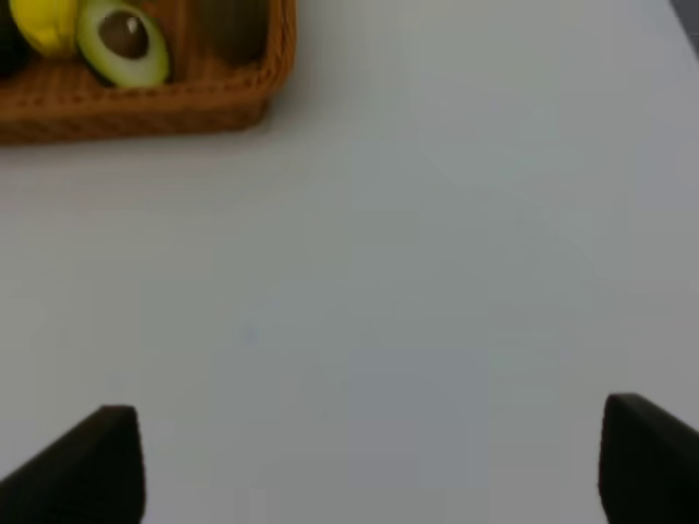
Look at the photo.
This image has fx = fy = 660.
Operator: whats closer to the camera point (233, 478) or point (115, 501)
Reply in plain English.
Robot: For point (233, 478) versus point (115, 501), closer to the camera is point (115, 501).
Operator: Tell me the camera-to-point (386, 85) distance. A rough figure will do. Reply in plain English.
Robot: Point (386, 85) is at a depth of 21 inches.
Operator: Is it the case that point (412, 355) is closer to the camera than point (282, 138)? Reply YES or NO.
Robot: YES
